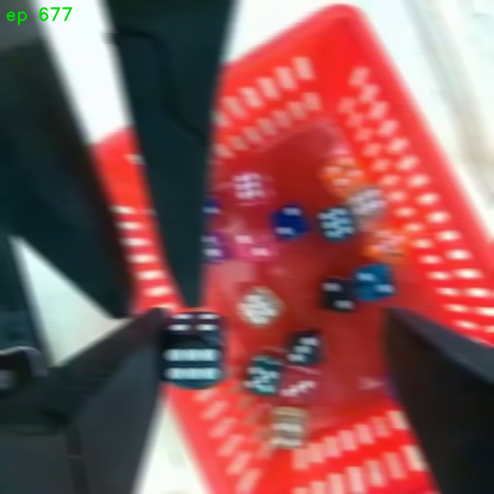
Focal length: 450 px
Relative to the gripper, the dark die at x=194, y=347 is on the left.
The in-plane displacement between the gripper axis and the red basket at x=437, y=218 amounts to 56 mm to the right and 12 mm up.
